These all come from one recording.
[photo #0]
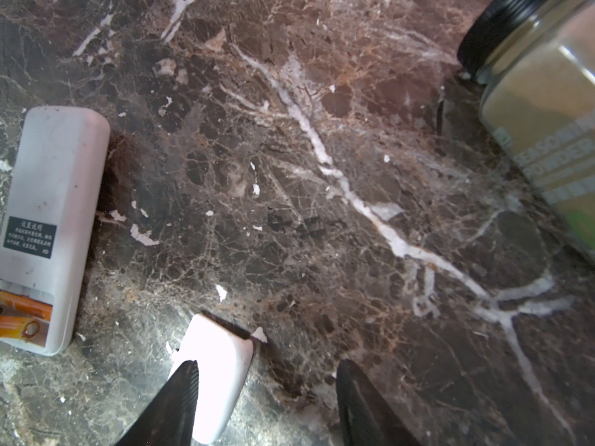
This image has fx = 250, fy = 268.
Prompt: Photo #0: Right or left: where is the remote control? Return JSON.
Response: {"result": "left"}

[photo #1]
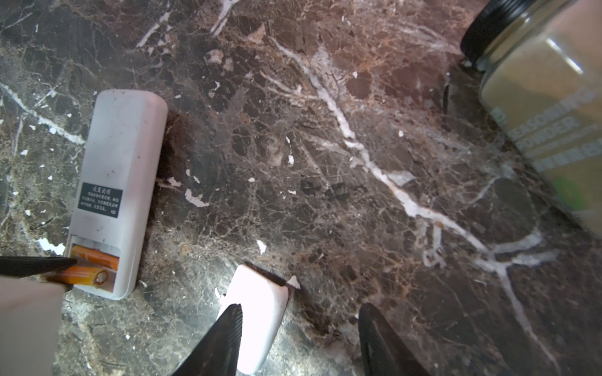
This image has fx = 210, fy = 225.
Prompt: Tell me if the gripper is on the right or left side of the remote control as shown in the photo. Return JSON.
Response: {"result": "right"}

